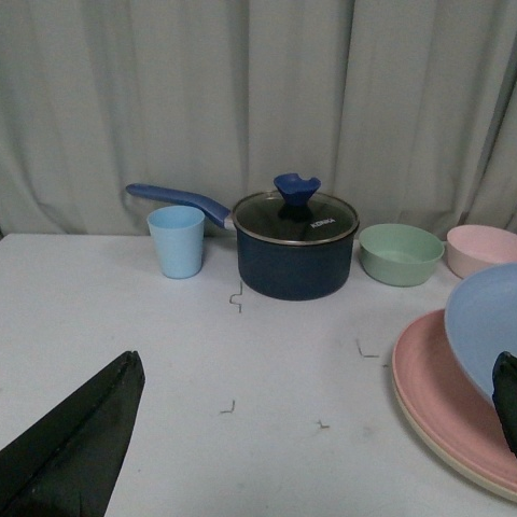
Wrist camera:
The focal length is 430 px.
left or right from the fingertips to the pink plate seen at [453, 419]:
Right
Image vertical correction to aim the gripper at the pink plate seen at [453, 419]:
Down
end effector to the pink plate seen at [453, 419] axial:
19 centimetres
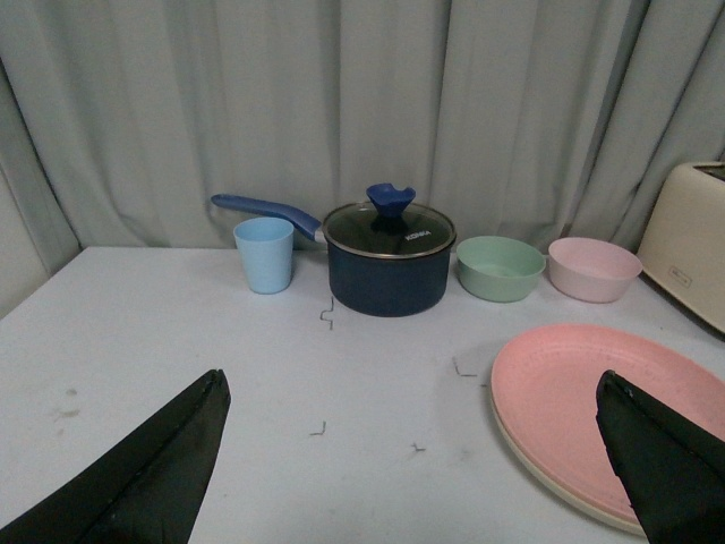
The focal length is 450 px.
left or right from the fingertips to the pink plate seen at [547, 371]:
Right
end effector to the pink plate axial:
28 centimetres
